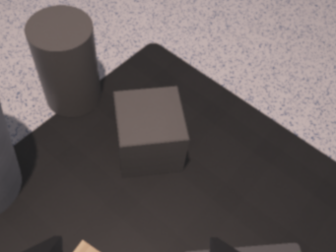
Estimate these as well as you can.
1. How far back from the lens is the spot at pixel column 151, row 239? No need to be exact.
That's 28 centimeters.
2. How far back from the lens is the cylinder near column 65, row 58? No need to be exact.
That's 27 centimeters.
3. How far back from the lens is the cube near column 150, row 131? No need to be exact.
That's 27 centimeters.
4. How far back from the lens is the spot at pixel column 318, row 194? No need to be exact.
That's 31 centimeters.
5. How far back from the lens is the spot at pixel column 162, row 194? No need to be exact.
That's 30 centimeters.
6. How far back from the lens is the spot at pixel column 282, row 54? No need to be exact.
That's 39 centimeters.
